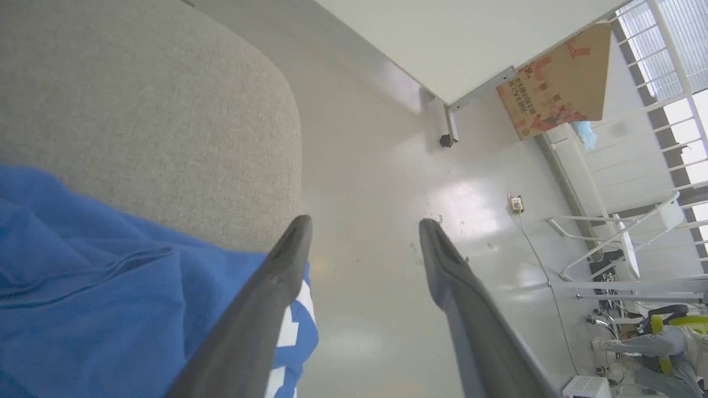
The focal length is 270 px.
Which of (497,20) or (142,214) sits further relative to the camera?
(497,20)

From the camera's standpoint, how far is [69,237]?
0.151 meters

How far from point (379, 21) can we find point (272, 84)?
724 millimetres

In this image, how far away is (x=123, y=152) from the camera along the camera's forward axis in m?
0.184

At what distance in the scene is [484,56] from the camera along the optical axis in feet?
3.421

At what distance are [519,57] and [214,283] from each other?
128.2 centimetres

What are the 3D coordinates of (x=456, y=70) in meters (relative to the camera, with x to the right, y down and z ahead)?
(0.412, -0.516, 1.098)

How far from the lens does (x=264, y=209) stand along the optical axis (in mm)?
255

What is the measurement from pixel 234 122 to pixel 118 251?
145mm

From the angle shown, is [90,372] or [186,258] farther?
[186,258]

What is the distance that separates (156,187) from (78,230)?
51 millimetres

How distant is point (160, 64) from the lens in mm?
225

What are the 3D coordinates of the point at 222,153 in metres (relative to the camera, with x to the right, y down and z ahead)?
(-0.115, -0.039, 0.239)

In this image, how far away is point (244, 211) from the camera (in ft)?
0.784

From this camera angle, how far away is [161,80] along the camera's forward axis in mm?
220

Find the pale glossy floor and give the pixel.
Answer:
(376, 165)

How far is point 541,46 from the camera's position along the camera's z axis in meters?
0.988

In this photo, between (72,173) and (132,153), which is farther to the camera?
(132,153)
